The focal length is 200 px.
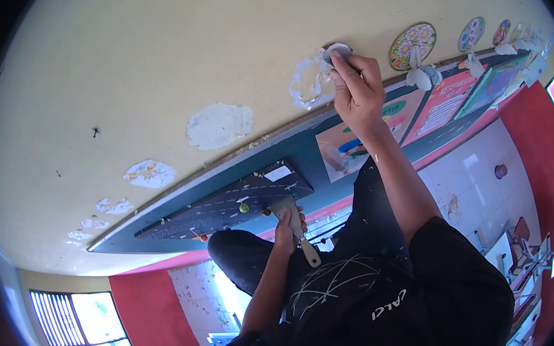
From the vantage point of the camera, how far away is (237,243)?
636mm

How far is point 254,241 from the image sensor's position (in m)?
0.66

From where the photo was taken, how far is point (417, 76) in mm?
247

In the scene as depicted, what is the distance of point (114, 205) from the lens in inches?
13.97

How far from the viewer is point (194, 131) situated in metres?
0.28

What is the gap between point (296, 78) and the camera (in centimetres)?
24.8

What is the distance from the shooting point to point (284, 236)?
0.50 m

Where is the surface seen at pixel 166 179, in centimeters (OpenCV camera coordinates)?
(-22.3, 1.2, 35.6)

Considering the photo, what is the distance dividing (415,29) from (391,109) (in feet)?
0.71

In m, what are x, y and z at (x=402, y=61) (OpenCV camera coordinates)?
(0.215, -0.196, 0.256)

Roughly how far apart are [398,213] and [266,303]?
35.1cm

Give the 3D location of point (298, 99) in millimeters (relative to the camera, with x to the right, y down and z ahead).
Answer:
(32, -113, 290)

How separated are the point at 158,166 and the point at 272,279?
0.36m

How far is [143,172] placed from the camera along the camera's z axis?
0.30 metres

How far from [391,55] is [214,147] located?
33.6 cm

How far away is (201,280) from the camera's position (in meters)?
2.71
